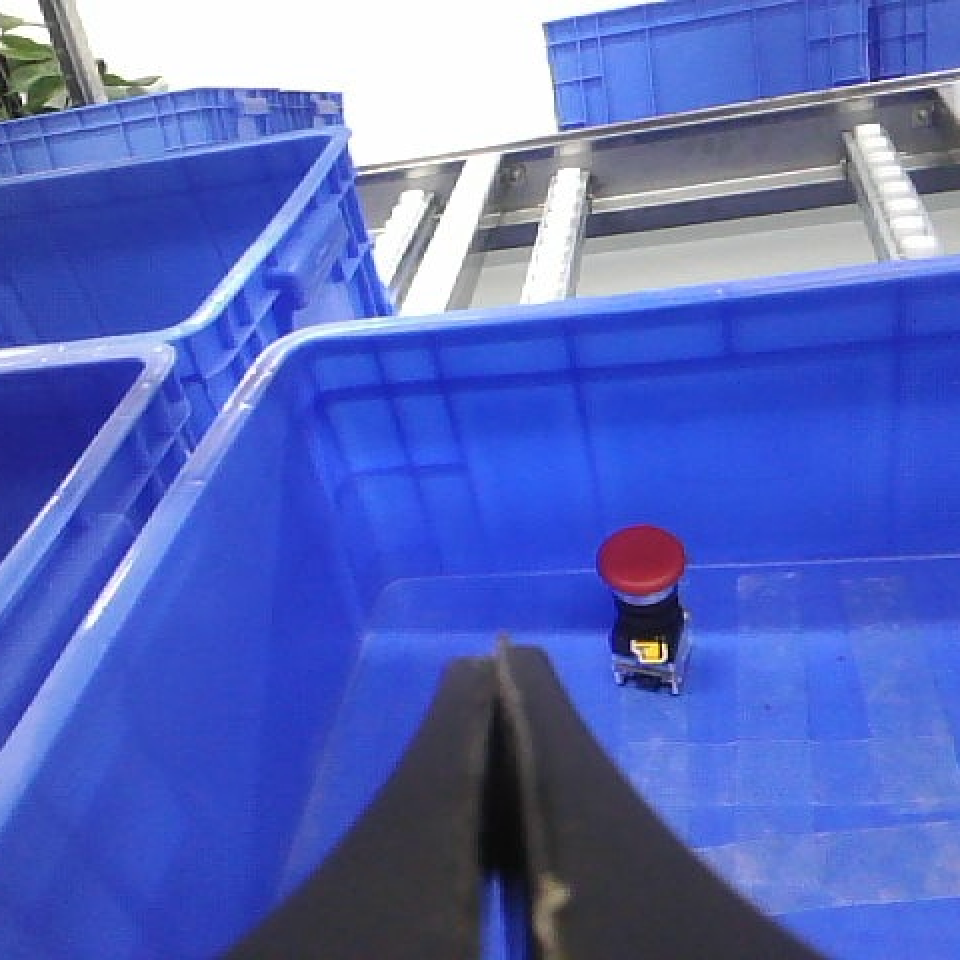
Q: How far left/right must the TCP travel to sit in line with the red button at (x=641, y=559) in cm? Use signs: + is right.
A: 6.6
Q: How much approach distance remains between the fingertips and the red button at (x=641, y=559) in cm?
A: 28.9
